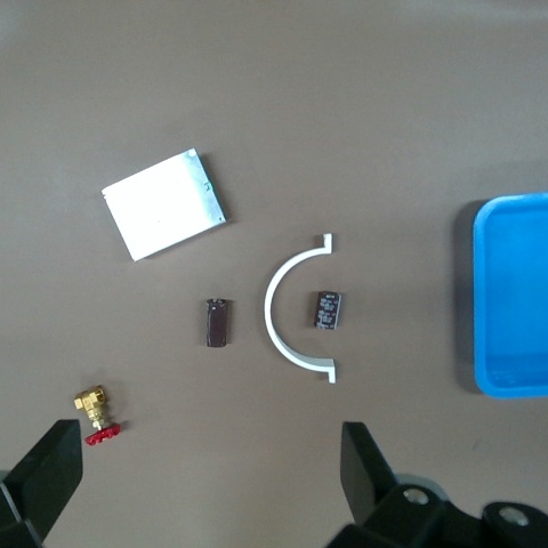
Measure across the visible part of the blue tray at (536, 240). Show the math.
Physical size ≈ 26.0 cm
Edge pixels: (537, 194), (537, 395)
Size in pixels = 395 − 194 = 201 px
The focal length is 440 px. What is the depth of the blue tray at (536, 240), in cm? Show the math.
Depth = focal length × physical size ÷ size in pixels = 440 × 26.0 ÷ 201 = 56.9 cm
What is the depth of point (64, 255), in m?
0.610
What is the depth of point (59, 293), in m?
0.619
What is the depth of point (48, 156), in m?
0.591
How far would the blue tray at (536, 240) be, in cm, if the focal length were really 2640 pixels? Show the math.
Depth = focal length × physical size ÷ size in pixels = 2640 × 26.0 ÷ 201 = 341.5 cm
